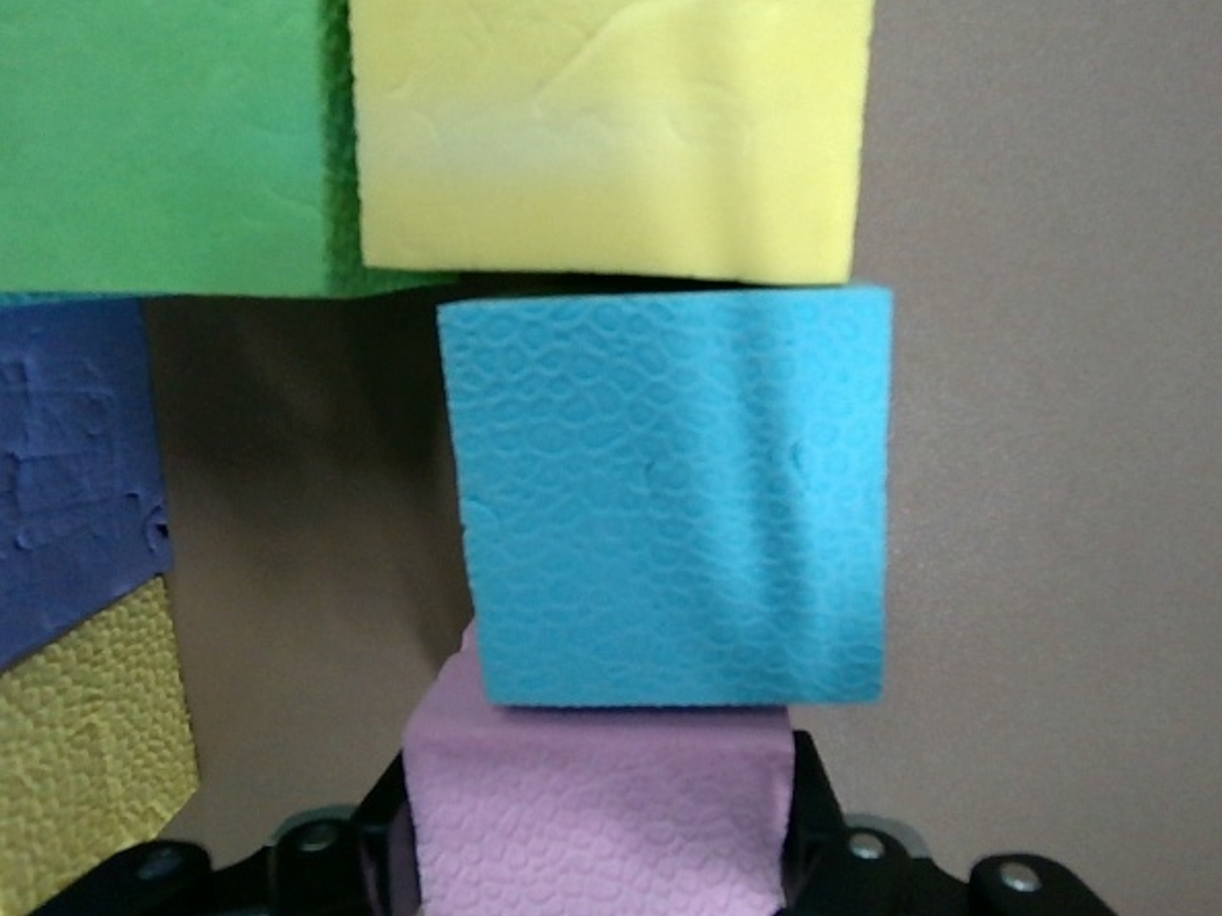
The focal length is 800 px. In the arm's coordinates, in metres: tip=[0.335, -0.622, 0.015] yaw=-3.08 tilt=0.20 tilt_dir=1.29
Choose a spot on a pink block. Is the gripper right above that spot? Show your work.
Pink block: at (596, 861)
Where the gripper would land: (613, 790)
Error right in the picture ~ 0.002 m
Error up in the picture ~ 0.015 m, ignoring height (the point only appears below the landing spot because of the viewpoint)
Picture right, in the arm's axes = (cos(yaw), sin(yaw)) = (cos(-3.08), sin(-3.08)) = (-0.998, -0.062)
Picture up, in the arm's axes = (-sin(yaw), cos(yaw)) = (0.062, -0.998)
Move = error right * picture right + error up * picture up = 0.002 * (-0.998, -0.062) + 0.015 * (0.062, -0.998) = (-0.001, -0.015) m
Goal = tip + move = (0.335, -0.622) + (-0.001, -0.015) = (0.334, -0.637) m
Length of the move = sqrt((-0.001)**2 + (-0.015)**2) = 0.015 m
Lined up (within 0.02 m)? 0.015 < 0.02, so yes
